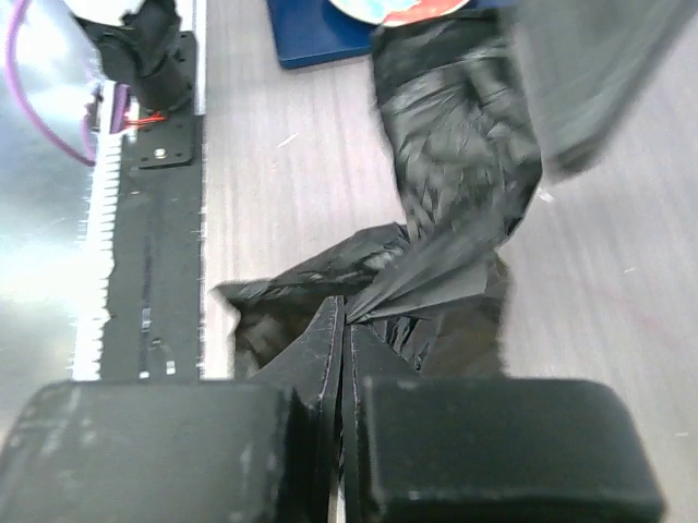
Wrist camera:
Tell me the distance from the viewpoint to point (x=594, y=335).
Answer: About 16.0 in
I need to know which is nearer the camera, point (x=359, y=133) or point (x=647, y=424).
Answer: Point (x=647, y=424)
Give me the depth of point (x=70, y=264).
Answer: About 18.2 in
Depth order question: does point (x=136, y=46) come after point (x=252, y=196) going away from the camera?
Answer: No
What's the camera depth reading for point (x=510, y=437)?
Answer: About 1.2 in
